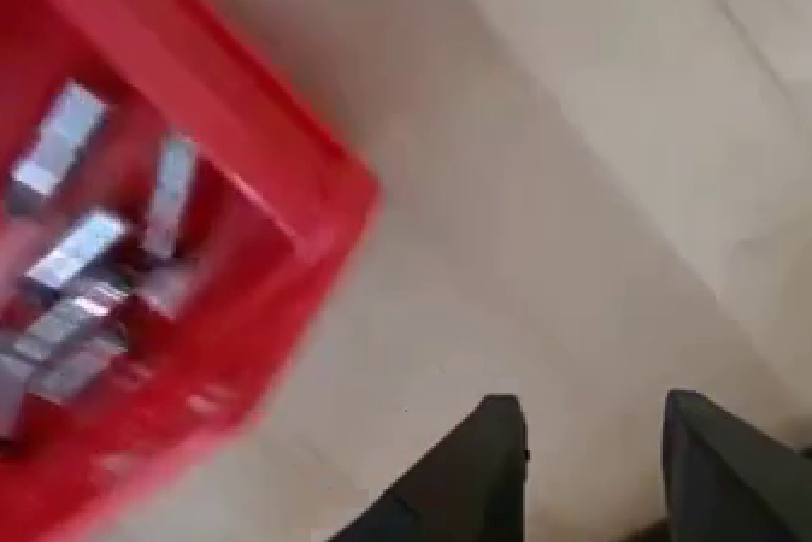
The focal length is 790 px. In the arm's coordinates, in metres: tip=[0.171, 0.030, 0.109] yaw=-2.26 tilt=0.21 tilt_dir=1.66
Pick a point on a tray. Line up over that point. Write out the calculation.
Tray: at (273, 160)
Where the gripper would land: (626, 165)
Offset right in the image ≈ -0.073 m
Offset up in the image ≈ 0.015 m
Image right, in the arm's axes = (cos(yaw), sin(yaw)) = (cos(-2.26), sin(-2.26)) = (-0.636, -0.772)
Image up, in the arm's axes = (-sin(yaw), cos(yaw)) = (0.772, -0.636)
Move = offset right · image right + offset up · image up = -0.073 · (-0.636, -0.772) + 0.015 · (0.772, -0.636) = (0.058, 0.047) m
New position = tip + move = (0.171, 0.030) + (0.058, 0.047) = (0.229, 0.077) m
Distance to move = √(0.058² + 0.047²) = 0.075 m
Already lined up (within 0.02 m)? 0.075 ≥ 0.02, so no
